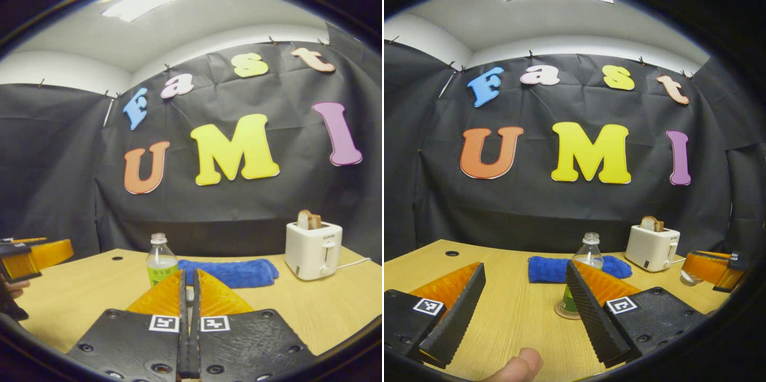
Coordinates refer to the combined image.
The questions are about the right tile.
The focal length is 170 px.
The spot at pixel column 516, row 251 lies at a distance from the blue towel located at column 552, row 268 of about 22 centimetres.
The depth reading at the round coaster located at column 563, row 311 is 25 centimetres.
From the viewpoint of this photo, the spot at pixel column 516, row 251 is 59 centimetres away.
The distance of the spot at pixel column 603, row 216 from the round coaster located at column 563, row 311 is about 43 centimetres.
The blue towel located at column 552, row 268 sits 45 centimetres from the camera.
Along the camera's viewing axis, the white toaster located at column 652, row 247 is 49 centimetres out.
